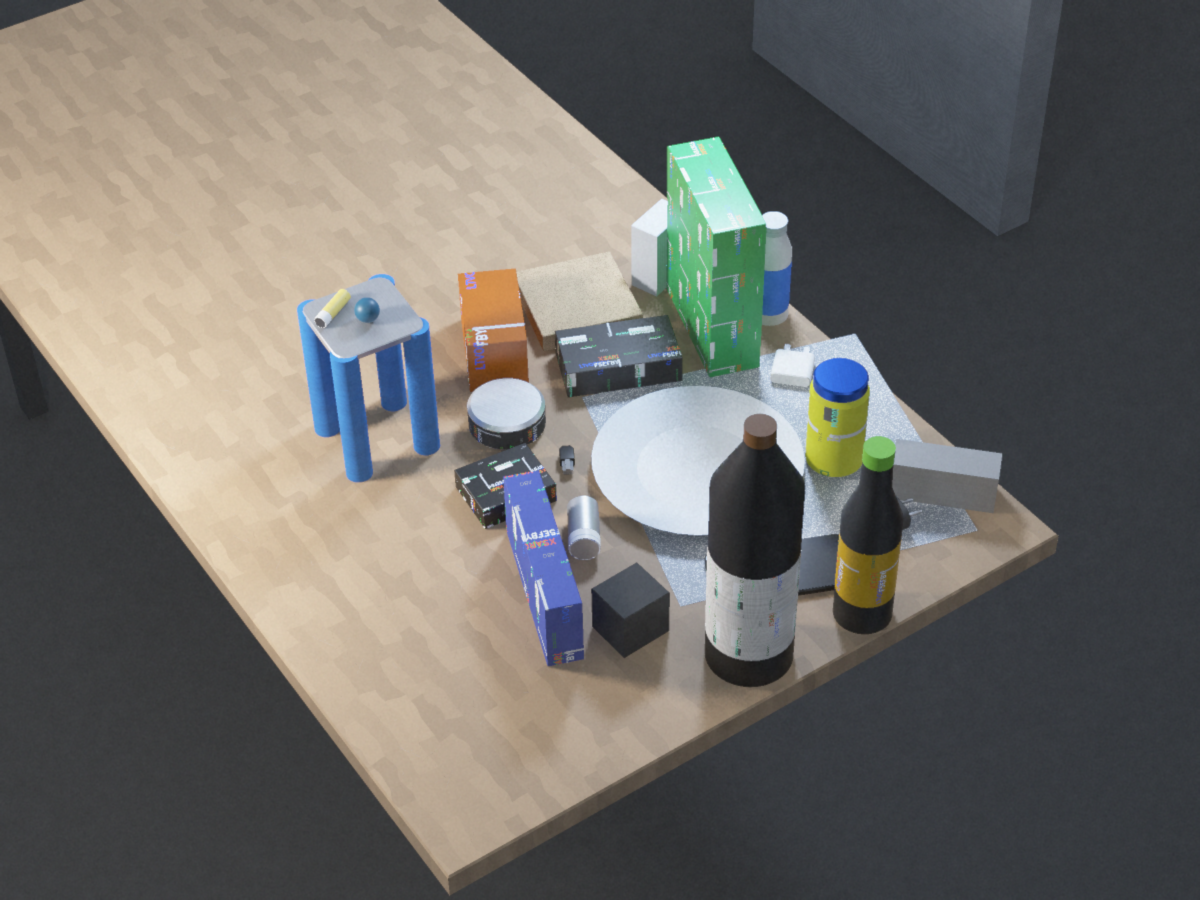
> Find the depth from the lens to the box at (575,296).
Approx. 2.51 m
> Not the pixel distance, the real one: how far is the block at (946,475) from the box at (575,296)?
Approx. 0.50 m
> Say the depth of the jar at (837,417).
Approx. 2.25 m
